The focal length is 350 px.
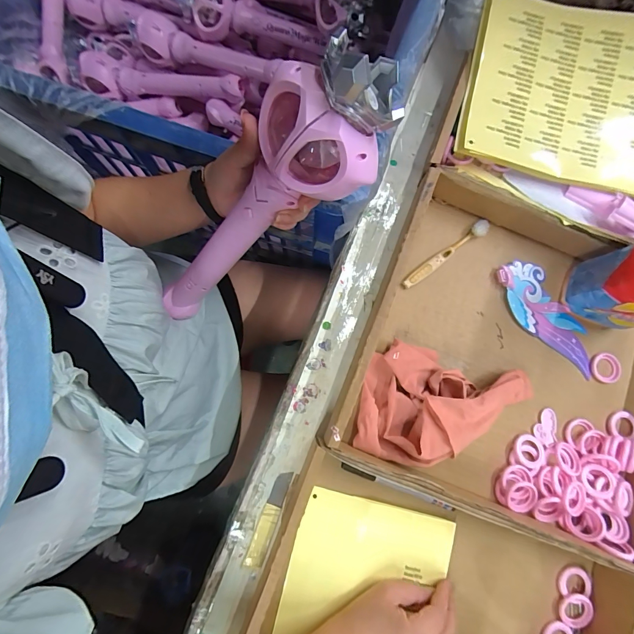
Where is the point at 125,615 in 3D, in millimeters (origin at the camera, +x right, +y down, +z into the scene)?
(-426, 664, 774)

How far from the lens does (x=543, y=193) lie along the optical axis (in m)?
0.450

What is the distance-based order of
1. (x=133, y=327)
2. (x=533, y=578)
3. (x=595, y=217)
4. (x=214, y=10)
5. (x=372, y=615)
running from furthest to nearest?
(x=214, y=10) → (x=595, y=217) → (x=533, y=578) → (x=372, y=615) → (x=133, y=327)

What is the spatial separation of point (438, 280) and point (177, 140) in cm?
33.9

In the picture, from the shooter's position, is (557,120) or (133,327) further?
(557,120)

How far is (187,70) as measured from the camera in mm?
711

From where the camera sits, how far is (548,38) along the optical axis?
0.429 metres

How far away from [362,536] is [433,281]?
0.310 metres

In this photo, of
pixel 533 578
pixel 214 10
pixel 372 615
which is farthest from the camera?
pixel 214 10

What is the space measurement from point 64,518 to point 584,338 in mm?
561

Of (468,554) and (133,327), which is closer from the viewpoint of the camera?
(133,327)

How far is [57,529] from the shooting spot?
0.205 m

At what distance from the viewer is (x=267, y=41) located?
705 mm

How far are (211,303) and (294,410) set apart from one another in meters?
0.212

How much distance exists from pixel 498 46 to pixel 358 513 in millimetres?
580

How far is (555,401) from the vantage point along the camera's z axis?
43.0 centimetres

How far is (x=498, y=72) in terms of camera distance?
1.385 ft

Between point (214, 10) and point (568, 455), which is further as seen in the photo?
point (214, 10)

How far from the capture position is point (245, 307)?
0.558 meters

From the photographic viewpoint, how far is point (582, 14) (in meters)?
0.430

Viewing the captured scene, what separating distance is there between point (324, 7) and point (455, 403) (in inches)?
27.07

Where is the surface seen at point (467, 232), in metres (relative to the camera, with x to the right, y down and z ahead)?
(0.195, -0.110, 0.451)

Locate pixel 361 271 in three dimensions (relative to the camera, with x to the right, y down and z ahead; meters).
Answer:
(0.057, -0.058, 0.443)
